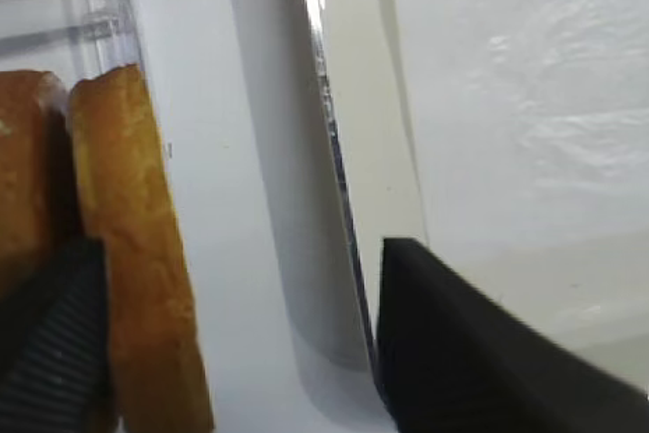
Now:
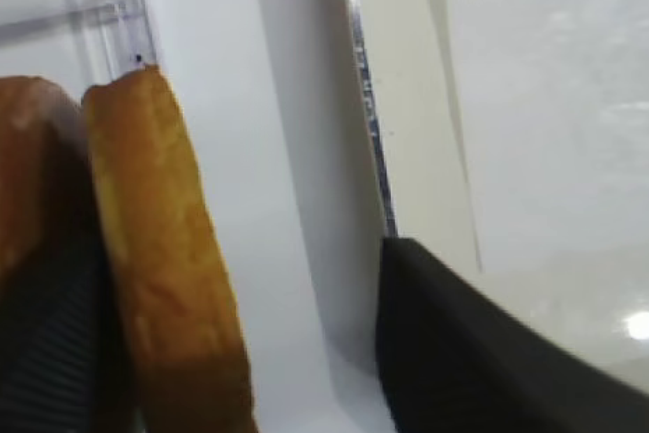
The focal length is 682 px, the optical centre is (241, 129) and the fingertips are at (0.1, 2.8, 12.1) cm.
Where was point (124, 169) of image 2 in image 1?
[98, 140]
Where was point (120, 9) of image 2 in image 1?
[113, 24]
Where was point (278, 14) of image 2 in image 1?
[250, 33]
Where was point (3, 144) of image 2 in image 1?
[30, 113]
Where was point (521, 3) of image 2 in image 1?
[464, 28]
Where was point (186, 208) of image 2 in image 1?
[146, 170]
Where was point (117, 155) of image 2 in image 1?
[93, 129]
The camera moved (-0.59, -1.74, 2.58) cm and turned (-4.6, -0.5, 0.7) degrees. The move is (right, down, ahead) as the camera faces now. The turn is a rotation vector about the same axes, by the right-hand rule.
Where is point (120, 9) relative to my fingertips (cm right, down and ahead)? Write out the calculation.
In image 1: (113, 24)
Lens distortion: small
Corrected for the turn = (113, 24) rotated by (4.6, 0.5, -0.7) degrees = (116, -31)
Shift in y = -31 − 9 = -40 px
Pixels from centre = -31 − 129 = -160 px
Depth = (focal length × move down − pixels from centre × move ahead) / shift = (682 × (-1.74) − (-160) × 2.58) / (-40) = (-1186.68 − (-412.8)) / (-40) = -773.88 / (-40) = 19.3 cm
Right of the camera = (x − centre x) × depth / focal length = (120 − 241) × 19.3 / 682 = -3.4 cm
Down from the camera = (y − centre y) × depth / focal length = (9 − 129) × 19.3 / 682 = -3.4 cm
From the fingertips = (right, down, depth) − fingertips = (-3.4, -3.4, 19.3) − (0.1, 2.8, 12.1) = (-3.5, -6.2, 7.2) cm
Between the fingers? no
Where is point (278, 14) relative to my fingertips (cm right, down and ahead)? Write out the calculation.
In image 1: (250, 33)
Lens distortion: small
Corrected for the turn = (250, 33) rotated by (4.6, 0.5, -0.7) degrees = (255, -24)
Shift in y = -24 − 14 = -38 px
Pixels from centre = -24 − 129 = -153 px
Depth = (focal length × move down − pixels from centre × move ahead) / shift = (682 × (-1.74) − (-153) × 2.58) / (-38) = (-1186.68 − (-394.74)) / (-38) = -791.94 / (-38) = 20.8 cm
Right of the camera = (x − centre x) × depth / focal length = (278 − 241) × 20.8 / 682 = 1.1 cm
Down from the camera = (y − centre y) × depth / focal length = (14 − 129) × 20.8 / 682 = -3.5 cm
From the fingertips = (right, down, depth) − fingertips = (1.1, -3.5, 20.8) − (0.1, 2.8, 12.1) = (1.0, -6.3, 8.7) cm
Between the fingers? no
